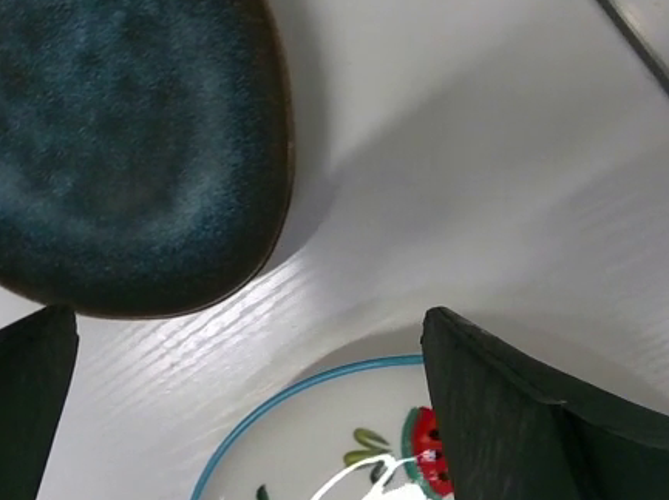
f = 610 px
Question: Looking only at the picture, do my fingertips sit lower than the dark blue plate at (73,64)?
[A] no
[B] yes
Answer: B

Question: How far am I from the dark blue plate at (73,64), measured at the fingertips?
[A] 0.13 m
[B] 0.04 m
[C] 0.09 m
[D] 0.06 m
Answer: A

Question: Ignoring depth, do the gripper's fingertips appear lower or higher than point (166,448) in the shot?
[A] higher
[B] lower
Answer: A

